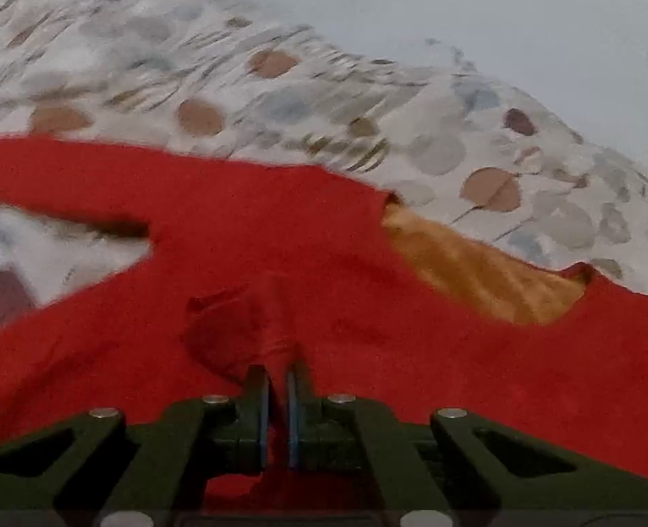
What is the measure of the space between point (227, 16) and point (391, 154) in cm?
37.0

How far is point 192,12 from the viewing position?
0.670 m

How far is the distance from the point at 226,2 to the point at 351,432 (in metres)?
0.772

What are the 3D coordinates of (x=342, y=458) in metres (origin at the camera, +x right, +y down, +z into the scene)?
(0.004, 0.038, 0.094)

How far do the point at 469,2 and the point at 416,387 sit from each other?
130.6cm

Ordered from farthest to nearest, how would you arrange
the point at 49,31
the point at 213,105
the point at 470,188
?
the point at 49,31 > the point at 213,105 > the point at 470,188

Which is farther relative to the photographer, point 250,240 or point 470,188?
point 470,188

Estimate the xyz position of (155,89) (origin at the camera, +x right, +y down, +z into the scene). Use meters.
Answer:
(-0.174, -0.182, 0.491)

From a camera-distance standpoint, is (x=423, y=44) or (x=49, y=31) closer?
(x=49, y=31)

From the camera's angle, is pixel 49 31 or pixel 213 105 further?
pixel 49 31

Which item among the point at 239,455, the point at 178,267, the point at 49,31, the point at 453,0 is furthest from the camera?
the point at 453,0

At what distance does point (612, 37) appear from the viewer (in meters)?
1.072

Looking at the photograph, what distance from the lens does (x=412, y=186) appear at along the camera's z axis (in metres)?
0.466

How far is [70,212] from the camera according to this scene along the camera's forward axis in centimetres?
31.4

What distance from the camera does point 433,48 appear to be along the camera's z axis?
1324 millimetres

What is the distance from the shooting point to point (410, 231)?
0.357 metres

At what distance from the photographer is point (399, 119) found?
52.9 cm

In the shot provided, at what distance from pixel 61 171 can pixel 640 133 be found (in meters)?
1.305

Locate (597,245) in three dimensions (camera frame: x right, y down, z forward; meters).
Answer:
(0.261, -0.016, 0.436)

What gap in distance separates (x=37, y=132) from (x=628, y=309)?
0.534 meters

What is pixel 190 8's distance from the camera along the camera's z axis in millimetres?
677

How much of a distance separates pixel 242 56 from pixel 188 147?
192 mm

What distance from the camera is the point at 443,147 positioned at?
0.498 metres
